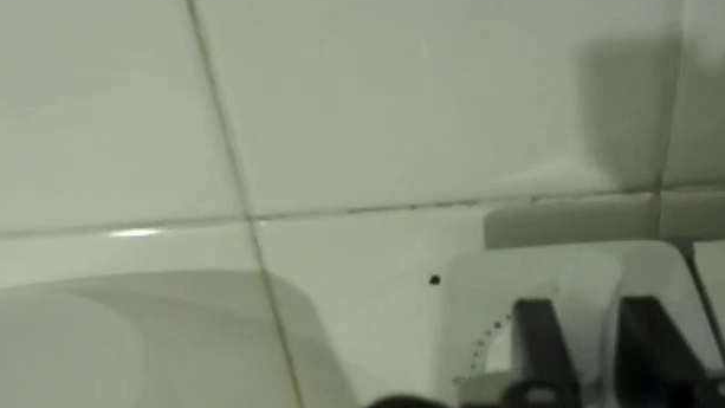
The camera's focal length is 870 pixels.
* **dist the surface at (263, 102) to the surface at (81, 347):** 8 centimeters.
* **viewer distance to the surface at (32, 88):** 22 centimeters.
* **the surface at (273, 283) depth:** 26 centimeters.
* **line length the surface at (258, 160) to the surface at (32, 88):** 6 centimeters.
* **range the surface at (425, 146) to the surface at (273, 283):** 7 centimeters.
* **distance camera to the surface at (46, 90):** 23 centimeters.
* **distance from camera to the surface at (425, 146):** 23 centimeters.
